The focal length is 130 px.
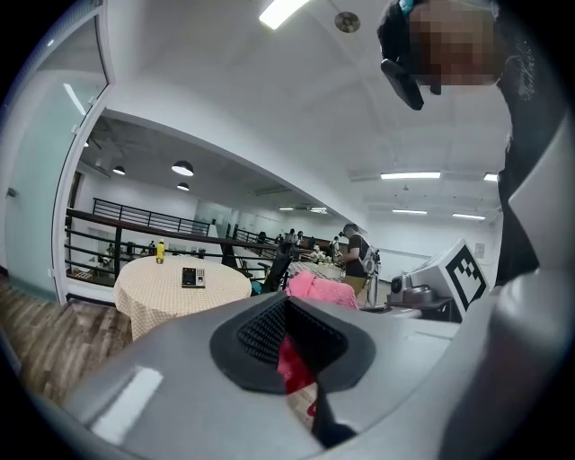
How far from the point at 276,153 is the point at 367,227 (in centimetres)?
600.5

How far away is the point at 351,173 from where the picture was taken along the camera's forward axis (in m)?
4.291

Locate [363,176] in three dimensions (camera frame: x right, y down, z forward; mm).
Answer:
(2644, -1766, 4156)

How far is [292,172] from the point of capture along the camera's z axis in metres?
2.589

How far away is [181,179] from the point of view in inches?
216.73

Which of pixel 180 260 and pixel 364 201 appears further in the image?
pixel 364 201

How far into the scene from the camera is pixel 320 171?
3.303 metres

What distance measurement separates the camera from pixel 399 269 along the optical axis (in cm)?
498.3

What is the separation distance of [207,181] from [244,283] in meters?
7.208

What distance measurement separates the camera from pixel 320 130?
285.8 cm

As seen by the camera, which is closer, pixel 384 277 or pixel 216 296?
pixel 216 296

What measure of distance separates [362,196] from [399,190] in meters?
1.616

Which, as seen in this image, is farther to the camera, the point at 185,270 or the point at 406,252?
the point at 406,252

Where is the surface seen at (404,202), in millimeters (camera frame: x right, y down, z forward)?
(5231, -1109, 4845)

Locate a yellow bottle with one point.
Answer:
(160,252)

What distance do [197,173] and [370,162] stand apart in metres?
7.540

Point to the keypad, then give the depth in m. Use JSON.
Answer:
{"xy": [194, 277], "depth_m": 0.816}

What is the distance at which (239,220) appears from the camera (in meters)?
8.861

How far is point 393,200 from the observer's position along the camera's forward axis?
5037 millimetres
